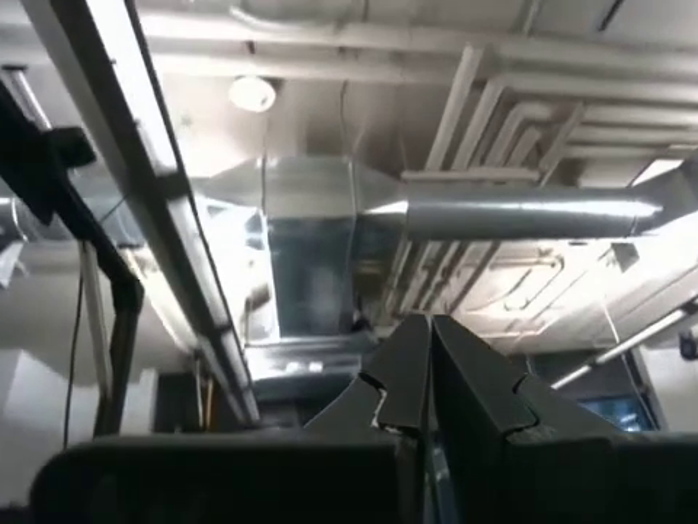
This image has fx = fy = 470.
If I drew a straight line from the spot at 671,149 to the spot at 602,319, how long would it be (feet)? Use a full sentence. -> The distance of the spot at 671,149 from the spot at 602,319 is about 8.2 feet.
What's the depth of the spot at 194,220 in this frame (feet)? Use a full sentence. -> The distance from the camera to the spot at 194,220 is 5.9 feet.
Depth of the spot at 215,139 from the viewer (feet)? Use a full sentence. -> The estimated depth of the spot at 215,139 from the camera is 8.1 feet.
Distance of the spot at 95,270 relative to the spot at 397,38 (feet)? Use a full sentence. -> The spot at 397,38 and the spot at 95,270 sit about 4.9 feet from each other.
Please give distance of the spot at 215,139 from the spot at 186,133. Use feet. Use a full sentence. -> The distance separating the spot at 215,139 and the spot at 186,133 is roughly 0.5 feet.
